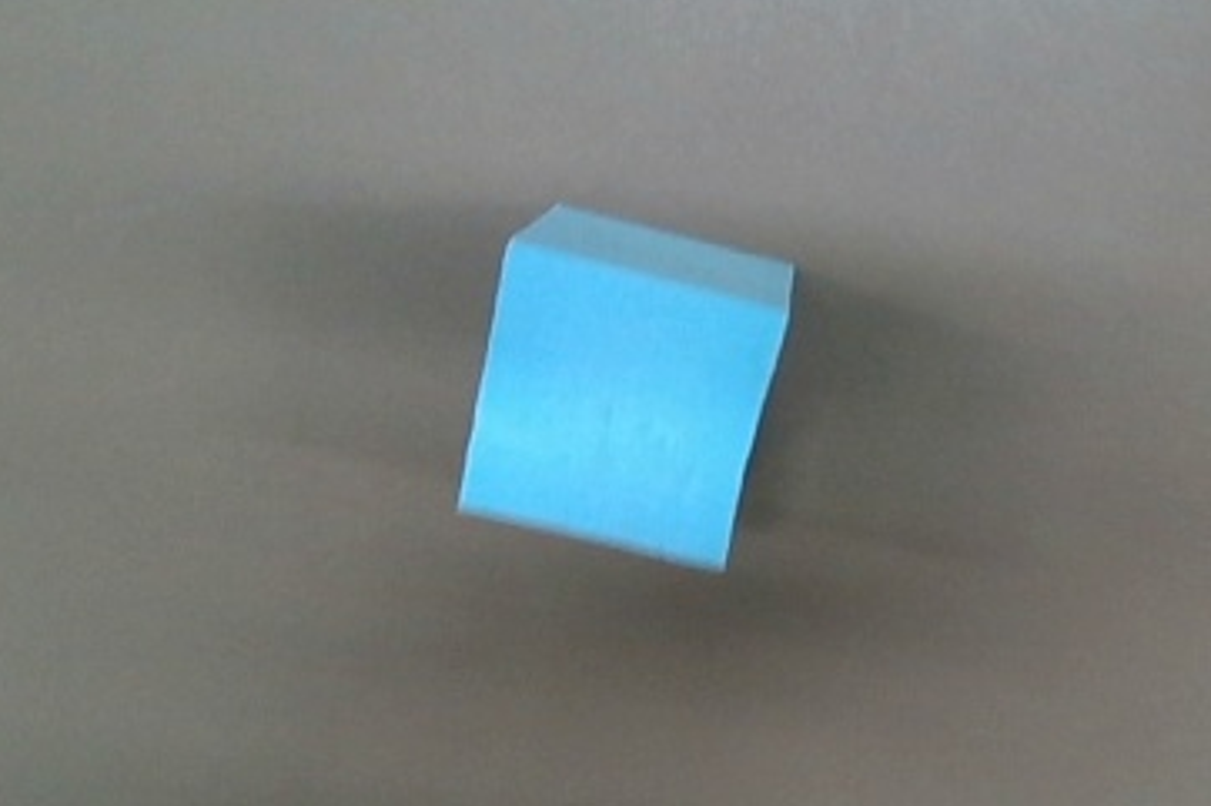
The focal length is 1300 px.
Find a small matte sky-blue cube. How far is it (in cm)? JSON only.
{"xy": [637, 336], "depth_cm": 27.3}
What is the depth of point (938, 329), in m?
0.332
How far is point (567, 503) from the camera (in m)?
0.281
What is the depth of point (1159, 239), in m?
0.326
